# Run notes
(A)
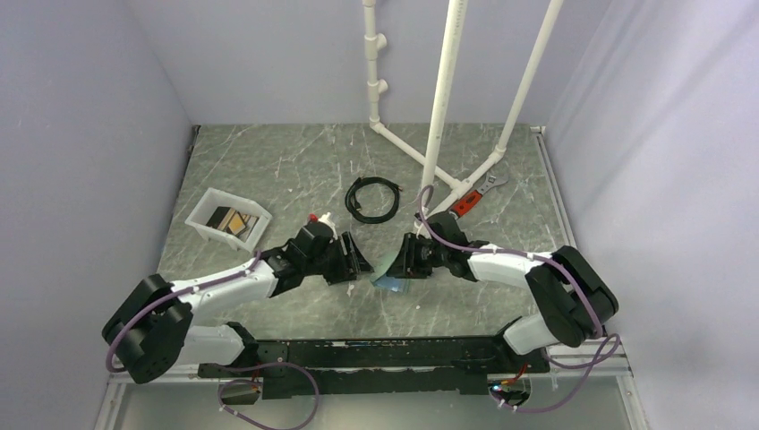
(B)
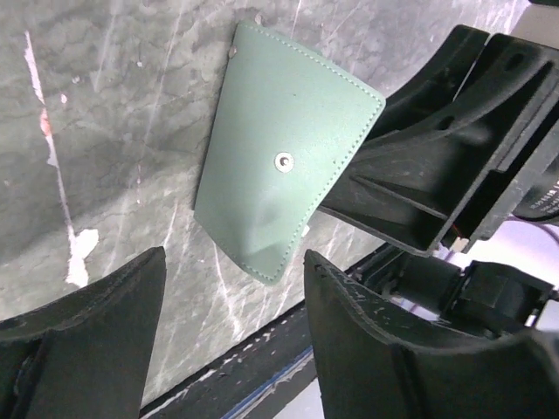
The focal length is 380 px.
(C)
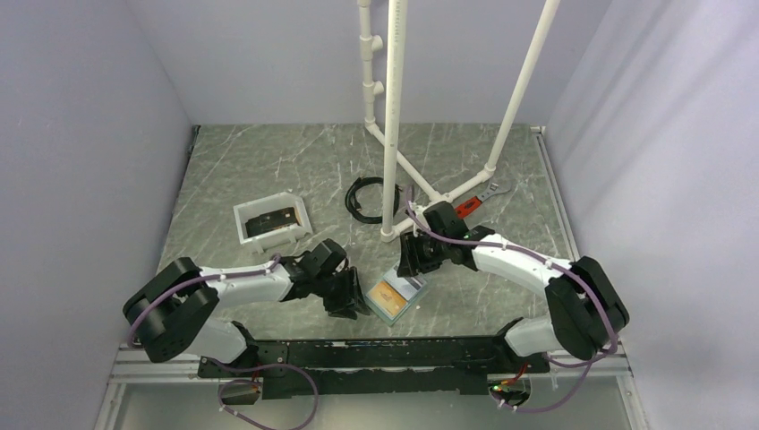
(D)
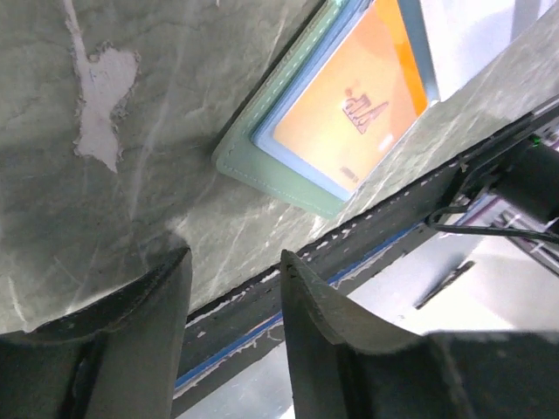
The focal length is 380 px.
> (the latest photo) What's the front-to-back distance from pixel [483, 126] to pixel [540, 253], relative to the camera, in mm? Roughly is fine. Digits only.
391
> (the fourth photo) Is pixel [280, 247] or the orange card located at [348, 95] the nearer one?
orange card located at [348, 95]
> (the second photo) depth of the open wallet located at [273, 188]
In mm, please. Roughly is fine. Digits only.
176
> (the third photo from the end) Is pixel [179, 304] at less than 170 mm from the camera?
No.
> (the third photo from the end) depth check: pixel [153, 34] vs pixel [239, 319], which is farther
pixel [239, 319]
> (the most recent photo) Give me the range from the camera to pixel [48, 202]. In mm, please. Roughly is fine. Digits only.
93
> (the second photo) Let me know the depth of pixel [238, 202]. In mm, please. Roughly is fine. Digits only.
185
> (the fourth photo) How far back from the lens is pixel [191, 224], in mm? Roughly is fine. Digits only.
138
